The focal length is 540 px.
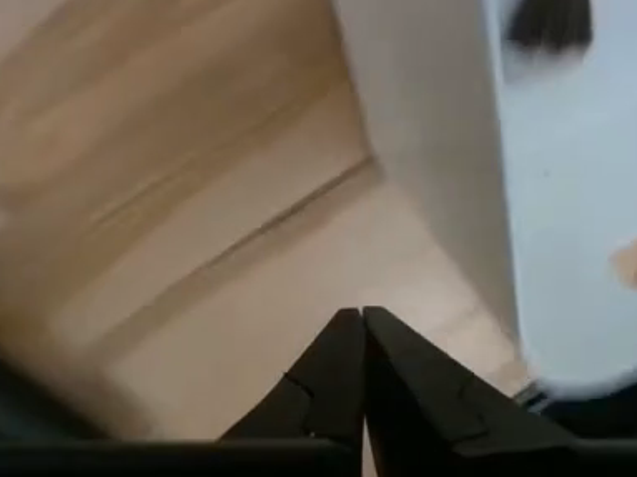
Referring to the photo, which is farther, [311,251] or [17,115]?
[311,251]

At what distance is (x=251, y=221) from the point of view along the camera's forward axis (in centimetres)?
16.2

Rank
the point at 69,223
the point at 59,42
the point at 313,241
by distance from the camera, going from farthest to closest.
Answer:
the point at 313,241 → the point at 69,223 → the point at 59,42

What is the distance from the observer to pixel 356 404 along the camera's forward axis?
6.7 cm

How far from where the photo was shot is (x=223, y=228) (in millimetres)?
160

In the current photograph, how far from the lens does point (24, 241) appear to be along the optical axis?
0.144 meters

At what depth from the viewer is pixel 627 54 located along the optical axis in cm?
17.1

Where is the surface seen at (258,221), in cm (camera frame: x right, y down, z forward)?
(-1.8, -0.5, 16.3)

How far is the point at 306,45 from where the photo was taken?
0.142 meters

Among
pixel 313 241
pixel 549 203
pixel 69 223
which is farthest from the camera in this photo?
pixel 549 203

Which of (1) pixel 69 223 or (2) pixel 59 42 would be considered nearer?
(2) pixel 59 42

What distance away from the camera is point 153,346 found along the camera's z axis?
17.2 centimetres

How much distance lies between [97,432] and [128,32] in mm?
126

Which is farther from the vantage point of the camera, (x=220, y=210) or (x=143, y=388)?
(x=143, y=388)

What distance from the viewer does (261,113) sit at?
0.147 meters

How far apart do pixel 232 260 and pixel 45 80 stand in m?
0.070

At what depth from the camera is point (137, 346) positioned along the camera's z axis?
0.170 meters

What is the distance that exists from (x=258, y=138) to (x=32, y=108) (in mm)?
57

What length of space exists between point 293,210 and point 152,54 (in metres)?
0.059

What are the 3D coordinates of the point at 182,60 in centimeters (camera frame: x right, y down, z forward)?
(-3.4, -4.5, 13.5)

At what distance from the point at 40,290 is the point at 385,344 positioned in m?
0.112

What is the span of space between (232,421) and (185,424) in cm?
1.8

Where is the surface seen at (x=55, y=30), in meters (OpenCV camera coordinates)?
(-0.061, -0.048, 0.123)
